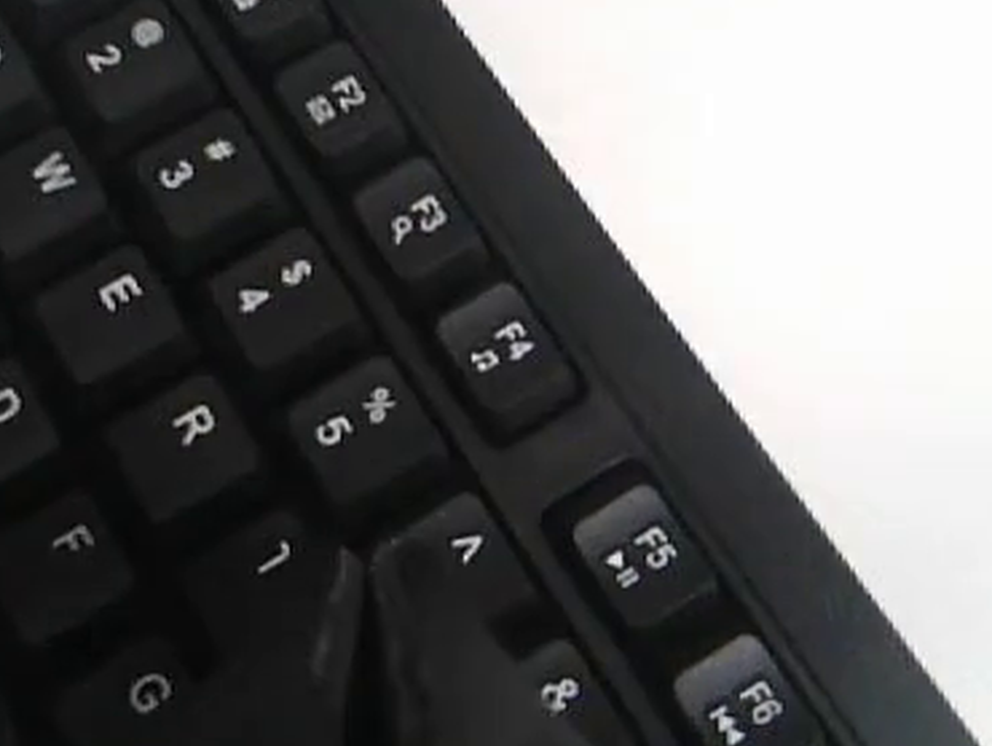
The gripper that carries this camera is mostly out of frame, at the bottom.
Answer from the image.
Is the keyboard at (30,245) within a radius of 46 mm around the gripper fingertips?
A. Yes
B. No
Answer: B
